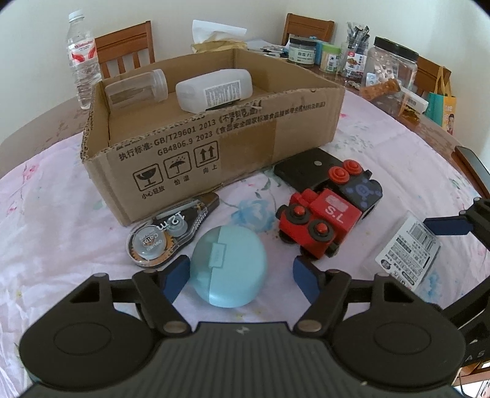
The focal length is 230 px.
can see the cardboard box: yes
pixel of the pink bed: not visible
